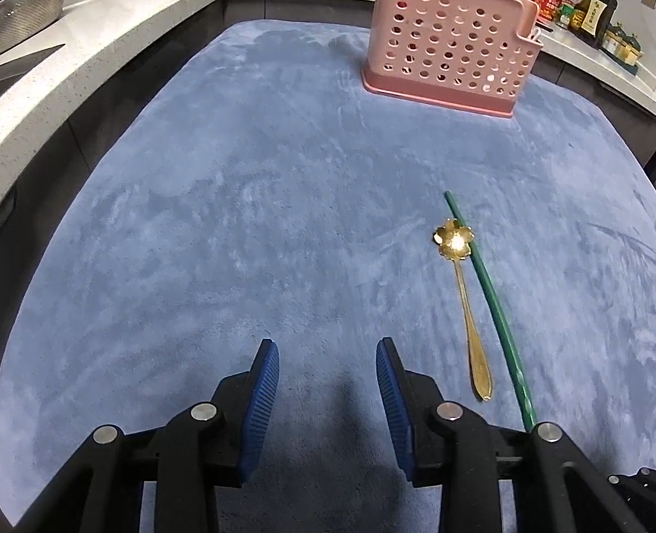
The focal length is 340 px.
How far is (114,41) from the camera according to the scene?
0.878 ft

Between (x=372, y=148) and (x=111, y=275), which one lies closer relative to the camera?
(x=111, y=275)

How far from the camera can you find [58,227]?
206mm

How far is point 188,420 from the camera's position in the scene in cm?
7.3

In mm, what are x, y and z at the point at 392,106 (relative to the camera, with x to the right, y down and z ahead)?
(66, -162, 314)

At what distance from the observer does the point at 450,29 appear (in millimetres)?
252

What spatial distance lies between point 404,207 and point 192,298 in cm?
15.6

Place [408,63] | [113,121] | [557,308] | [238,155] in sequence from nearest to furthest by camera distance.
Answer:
[557,308] → [238,155] → [408,63] → [113,121]

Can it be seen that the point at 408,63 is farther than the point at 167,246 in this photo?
Yes

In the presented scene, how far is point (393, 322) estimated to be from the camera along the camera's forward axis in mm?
192

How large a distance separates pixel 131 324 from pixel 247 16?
0.71 meters

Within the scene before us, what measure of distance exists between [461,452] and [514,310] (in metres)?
0.17

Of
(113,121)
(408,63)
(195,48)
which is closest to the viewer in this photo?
(408,63)

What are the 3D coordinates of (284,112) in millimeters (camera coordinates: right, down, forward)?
(-40, -142, 290)

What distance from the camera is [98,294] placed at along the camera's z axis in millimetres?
181

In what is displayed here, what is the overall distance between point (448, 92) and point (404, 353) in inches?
11.20

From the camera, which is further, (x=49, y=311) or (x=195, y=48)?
(x=195, y=48)

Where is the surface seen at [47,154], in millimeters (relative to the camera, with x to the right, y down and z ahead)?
(-275, -108, 235)

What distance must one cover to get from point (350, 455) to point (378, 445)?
0.050 feet

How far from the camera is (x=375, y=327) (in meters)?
0.19

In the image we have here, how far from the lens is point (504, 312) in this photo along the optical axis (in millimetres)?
200

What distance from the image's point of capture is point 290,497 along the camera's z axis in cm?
13.7

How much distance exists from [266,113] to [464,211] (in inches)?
7.64
